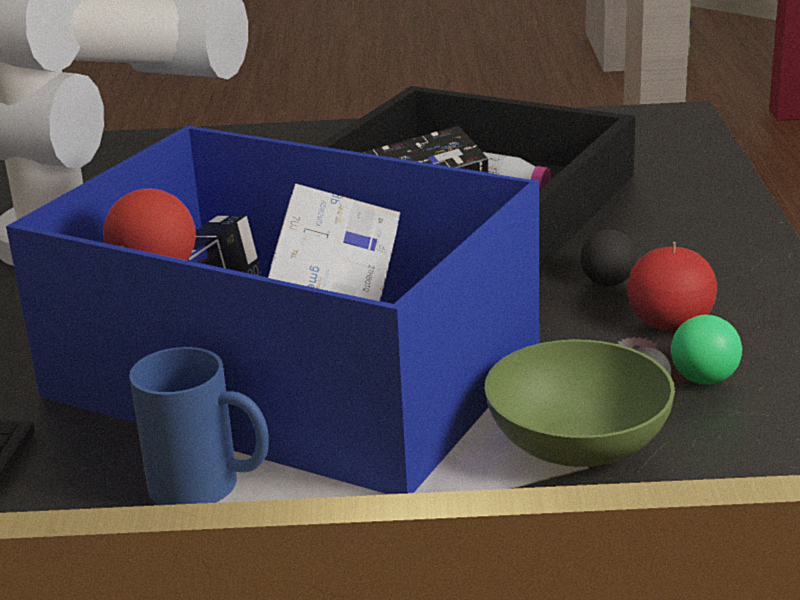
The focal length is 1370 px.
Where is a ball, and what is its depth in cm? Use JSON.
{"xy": [706, 349], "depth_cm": 117.1}
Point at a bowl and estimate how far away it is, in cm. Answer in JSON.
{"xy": [579, 400], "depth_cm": 117.3}
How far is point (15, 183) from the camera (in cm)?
146.9
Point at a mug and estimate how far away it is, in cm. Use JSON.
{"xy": [190, 426], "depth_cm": 104.3}
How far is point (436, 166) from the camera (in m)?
1.236
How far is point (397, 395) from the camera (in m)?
1.032
